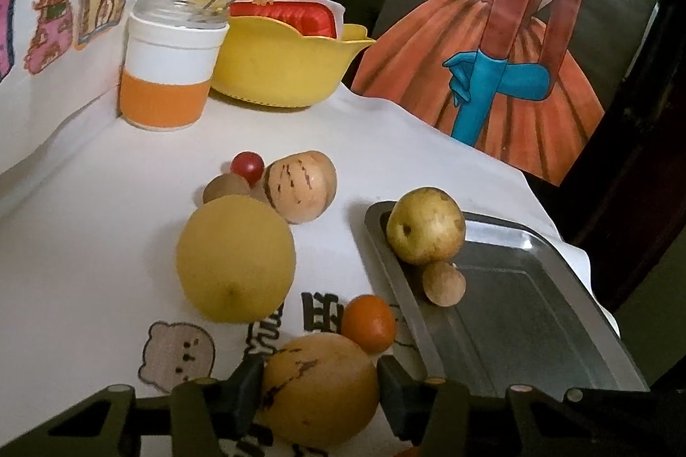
Operator: In standard image coordinates, is the x value of the big yellow fruit at <236, 246> less than half the image width?
Robot: Yes.
Operator: Does nudging the big yellow fruit at <236, 246> on its left side, as the camera sees it, move it closer or farther, relative to the orange at <368, 323>?
Robot: Closer.
